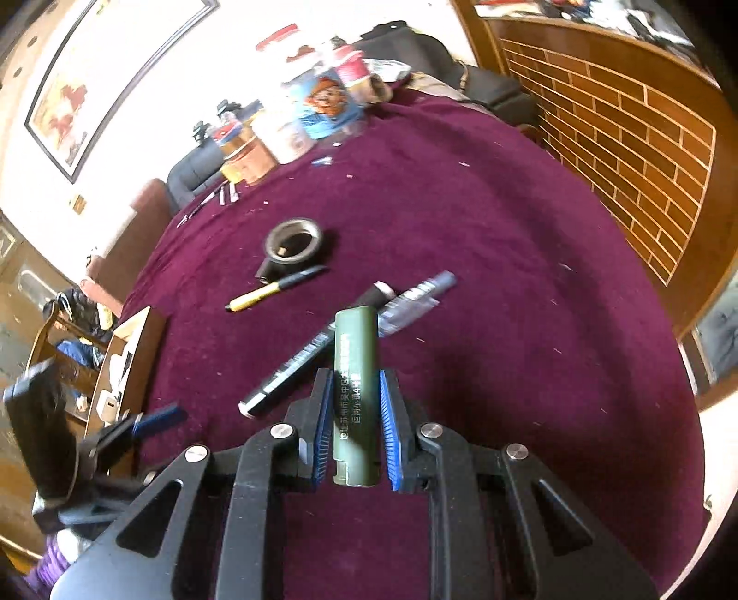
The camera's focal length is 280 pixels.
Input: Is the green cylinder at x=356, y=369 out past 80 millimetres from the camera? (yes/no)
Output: Yes.
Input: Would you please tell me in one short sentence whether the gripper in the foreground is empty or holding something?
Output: The gripper is holding something between its fingers.
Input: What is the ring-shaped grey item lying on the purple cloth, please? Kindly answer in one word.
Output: Tape
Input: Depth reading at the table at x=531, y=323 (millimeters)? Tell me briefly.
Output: Roughly 148 millimetres.
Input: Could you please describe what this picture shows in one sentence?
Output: A gripper with blue-lined fingers holds a green cylindrical object over a table with a dark purple cloth, on which markers, a roll of tape and some containers are lying.
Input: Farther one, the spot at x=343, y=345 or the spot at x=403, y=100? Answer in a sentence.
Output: The spot at x=403, y=100 is further.
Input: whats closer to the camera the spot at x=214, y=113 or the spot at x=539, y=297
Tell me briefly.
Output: Looks like the spot at x=539, y=297.
